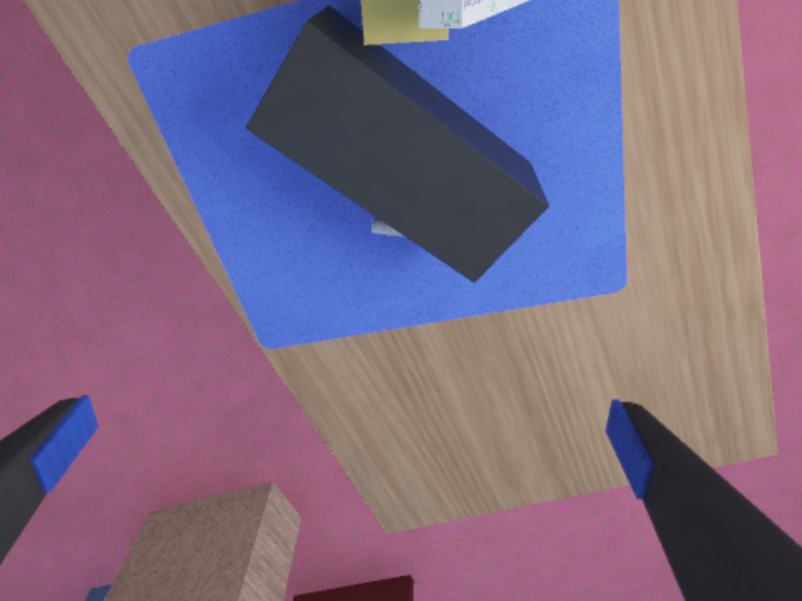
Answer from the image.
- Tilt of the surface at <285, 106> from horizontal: 0°
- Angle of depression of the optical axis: 56°
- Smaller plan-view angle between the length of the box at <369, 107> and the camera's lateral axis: 36°
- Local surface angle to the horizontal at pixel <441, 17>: 24°
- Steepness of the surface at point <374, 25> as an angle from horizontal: 0°
